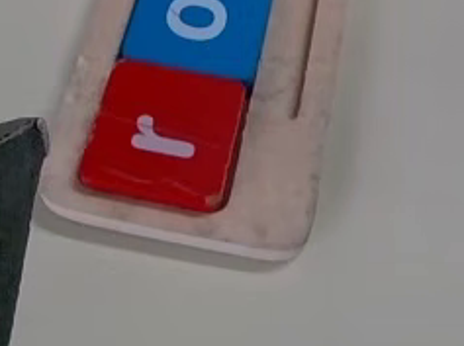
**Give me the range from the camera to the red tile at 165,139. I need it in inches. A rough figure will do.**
Roughly 7 in from the viewpoint.

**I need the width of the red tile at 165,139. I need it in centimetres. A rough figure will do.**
Probably around 3 cm.

